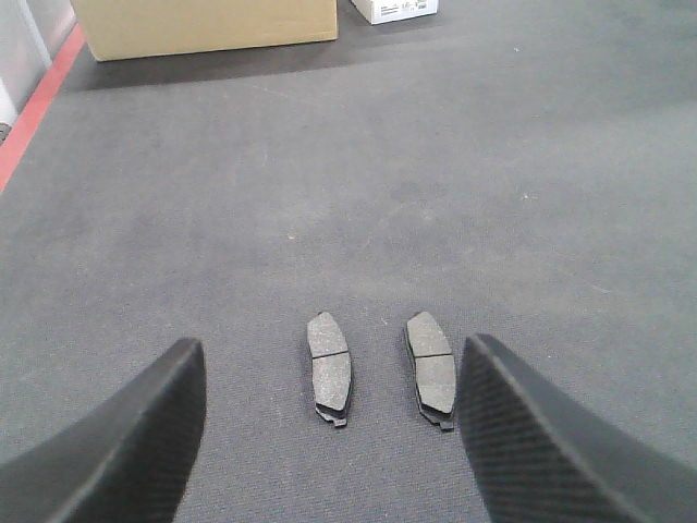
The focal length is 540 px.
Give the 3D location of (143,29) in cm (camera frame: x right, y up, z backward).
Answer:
(-35.0, 37.0, -96.6)

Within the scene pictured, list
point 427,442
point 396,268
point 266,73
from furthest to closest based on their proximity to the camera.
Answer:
point 266,73
point 396,268
point 427,442

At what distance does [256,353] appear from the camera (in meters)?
0.486

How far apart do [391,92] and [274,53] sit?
0.875ft

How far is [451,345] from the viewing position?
0.481 metres

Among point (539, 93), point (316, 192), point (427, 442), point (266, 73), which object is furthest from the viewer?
point (266, 73)

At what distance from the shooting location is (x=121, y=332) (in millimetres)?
515

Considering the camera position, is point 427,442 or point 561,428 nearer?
point 561,428

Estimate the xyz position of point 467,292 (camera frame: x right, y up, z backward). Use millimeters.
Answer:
(125, -54, -525)

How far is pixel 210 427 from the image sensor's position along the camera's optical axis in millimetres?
435

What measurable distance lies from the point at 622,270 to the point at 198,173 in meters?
0.510

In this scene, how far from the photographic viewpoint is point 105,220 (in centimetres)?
64.6

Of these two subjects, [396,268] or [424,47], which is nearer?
[396,268]

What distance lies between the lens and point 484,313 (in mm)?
505

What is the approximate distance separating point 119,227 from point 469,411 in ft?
1.952

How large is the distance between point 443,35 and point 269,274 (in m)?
0.653

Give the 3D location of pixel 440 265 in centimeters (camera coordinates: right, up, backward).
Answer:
(10.5, -2.9, -55.6)

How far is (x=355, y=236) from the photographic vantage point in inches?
23.52

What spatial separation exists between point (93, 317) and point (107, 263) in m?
0.078

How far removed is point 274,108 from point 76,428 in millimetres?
783

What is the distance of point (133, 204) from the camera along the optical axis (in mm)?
668

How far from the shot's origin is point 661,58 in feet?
2.862

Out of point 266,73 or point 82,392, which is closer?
point 82,392
